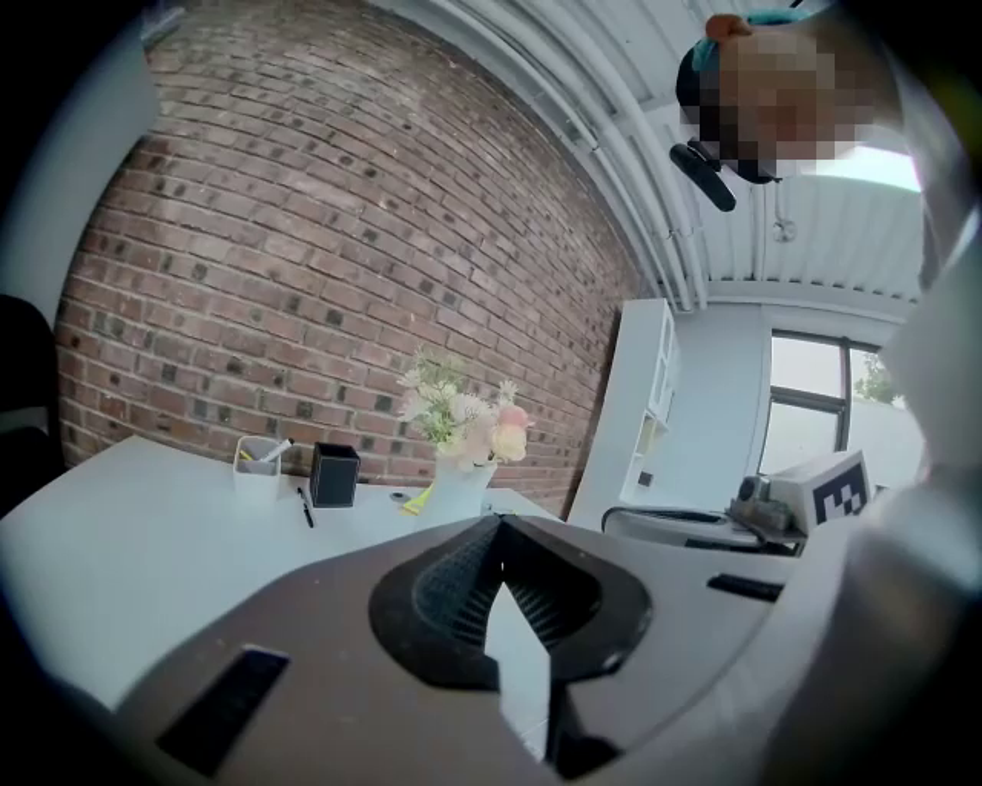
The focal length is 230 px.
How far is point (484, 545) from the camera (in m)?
0.090
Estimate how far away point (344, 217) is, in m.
0.439
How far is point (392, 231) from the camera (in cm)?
52.0
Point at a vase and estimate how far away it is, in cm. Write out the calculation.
Position in the image: (454, 498)
Opposite edges: (432, 488), (482, 504)
Size in the image = √((482 - 432)² + (504 - 488)²) = 52 px
Real size ≈ 6.4 cm
Distance = focal length · real size / size in the image = 230 · 6.4 / 52 = 28.3 cm
